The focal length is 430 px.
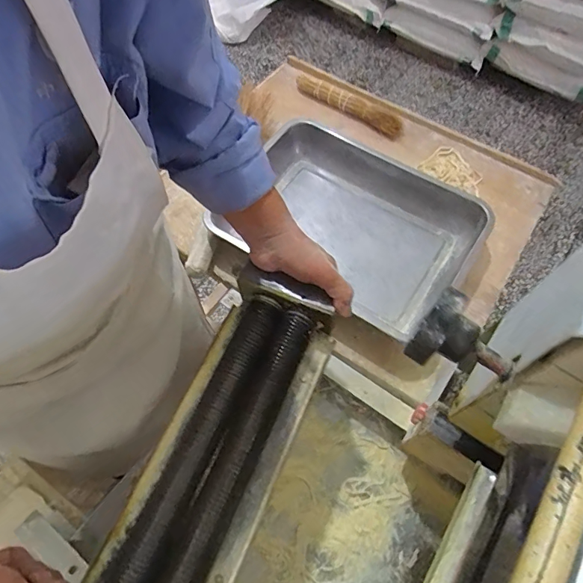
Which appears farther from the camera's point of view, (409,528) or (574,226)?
(574,226)

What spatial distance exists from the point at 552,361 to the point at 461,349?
6.4cm

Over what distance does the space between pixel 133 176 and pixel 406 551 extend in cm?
58.7

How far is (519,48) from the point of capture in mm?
1685

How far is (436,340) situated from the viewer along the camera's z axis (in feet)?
0.986

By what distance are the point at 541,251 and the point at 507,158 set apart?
816 millimetres

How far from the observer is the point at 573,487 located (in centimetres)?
19.4

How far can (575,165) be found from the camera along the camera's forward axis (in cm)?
170.4

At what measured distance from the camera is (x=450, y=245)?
2.373ft

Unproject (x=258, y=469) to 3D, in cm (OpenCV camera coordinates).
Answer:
(-3.2, 17.2, 41.2)

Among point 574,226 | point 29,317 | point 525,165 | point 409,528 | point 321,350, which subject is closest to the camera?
point 29,317

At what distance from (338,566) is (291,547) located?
66 millimetres

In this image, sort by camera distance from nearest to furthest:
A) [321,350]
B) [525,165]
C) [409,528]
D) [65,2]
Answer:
1. [65,2]
2. [321,350]
3. [409,528]
4. [525,165]

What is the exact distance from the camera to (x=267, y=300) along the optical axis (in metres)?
0.452

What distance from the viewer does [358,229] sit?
733 millimetres

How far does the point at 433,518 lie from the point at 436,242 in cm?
42.4

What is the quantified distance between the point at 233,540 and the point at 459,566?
7.47 inches

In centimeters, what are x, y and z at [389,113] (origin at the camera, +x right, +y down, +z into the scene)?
(19.0, -34.6, 83.3)

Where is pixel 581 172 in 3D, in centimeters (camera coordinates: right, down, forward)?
(114.8, -47.1, 169.1)

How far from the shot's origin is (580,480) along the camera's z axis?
19.5 cm

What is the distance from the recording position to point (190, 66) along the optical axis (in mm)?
273

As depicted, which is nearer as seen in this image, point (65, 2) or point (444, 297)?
point (65, 2)

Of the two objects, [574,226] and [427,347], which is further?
[574,226]
